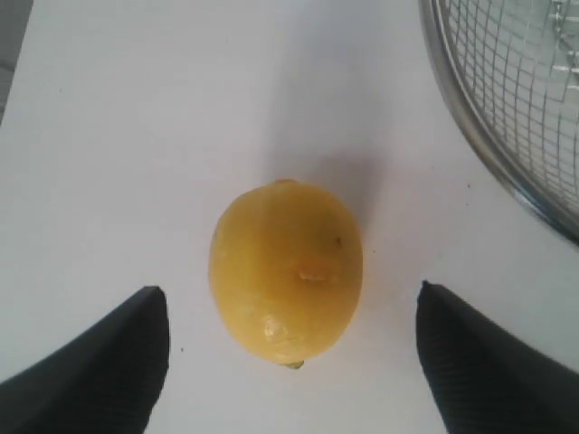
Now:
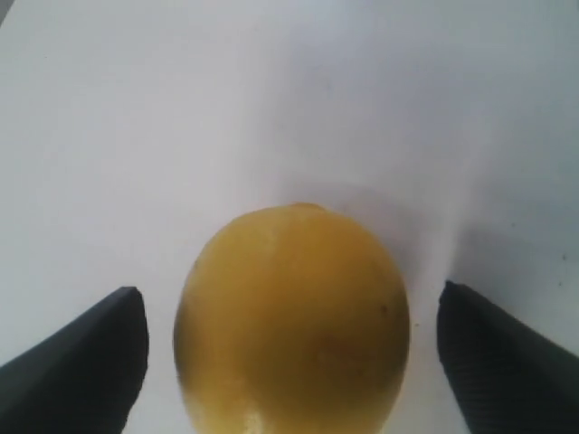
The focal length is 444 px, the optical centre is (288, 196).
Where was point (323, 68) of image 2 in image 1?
[284, 67]
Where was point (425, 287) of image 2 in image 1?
[382, 223]
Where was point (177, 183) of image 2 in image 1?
[187, 176]
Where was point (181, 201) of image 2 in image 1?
[193, 190]
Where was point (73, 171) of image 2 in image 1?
[103, 180]
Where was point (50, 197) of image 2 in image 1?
[89, 203]
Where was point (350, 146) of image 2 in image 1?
[314, 126]
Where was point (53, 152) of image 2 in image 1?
[83, 167]
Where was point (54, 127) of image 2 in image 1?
[79, 146]
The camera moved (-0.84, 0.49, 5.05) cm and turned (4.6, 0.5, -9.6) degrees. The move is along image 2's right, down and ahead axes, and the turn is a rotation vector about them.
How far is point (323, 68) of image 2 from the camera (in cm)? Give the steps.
Same point in image 1: (284, 67)
Lens distortion: small
Corrected for the turn = (284, 67) rotated by (-4.6, -0.5, 9.6) degrees = (298, 105)
Shift in y = 105 - 68 = 37 px
Pixels from centre = 105 - 196 = -91 px
Depth = (focal length * move down - pixels from centre * move ahead) / shift = (444 * 0.49 - (-91) * 5.05) / 37 = (217.56 - (-459.55)) / 37 = 677.11 / 37 = 18.3 cm
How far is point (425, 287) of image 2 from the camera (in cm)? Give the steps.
Same point in image 1: (382, 223)
Lens distortion: small
Corrected for the turn = (382, 223) rotated by (-4.6, -0.5, 9.6) degrees = (370, 274)
Shift in x = 370 - 425 = -55 px
Pixels from centre = 370 - 288 = 82 px
Depth = (focal length * move right - pixels from centre * move ahead) / shift = (444 * (-0.84) - 82 * 5.05) / (-55) = (-372.96 - 414.1) / (-55) = -787.06 / (-55) = 14.3 cm
